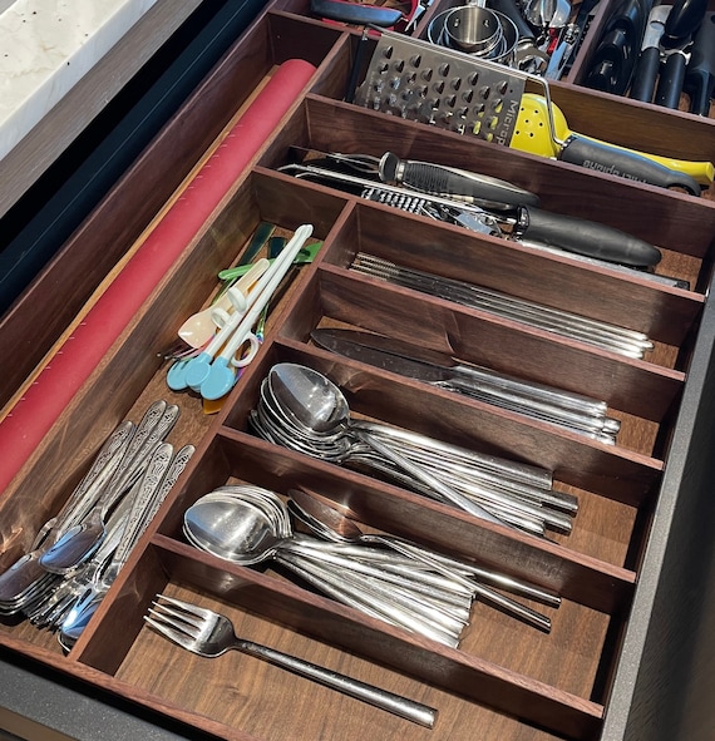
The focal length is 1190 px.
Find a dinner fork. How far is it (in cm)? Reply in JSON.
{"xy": [225, 637], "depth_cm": 74.0}
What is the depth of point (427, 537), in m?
0.773
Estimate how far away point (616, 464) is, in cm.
77.2
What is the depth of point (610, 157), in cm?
93.1
